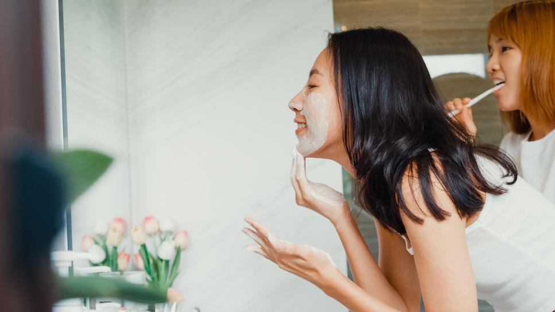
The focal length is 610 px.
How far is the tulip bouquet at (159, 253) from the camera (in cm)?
146.3
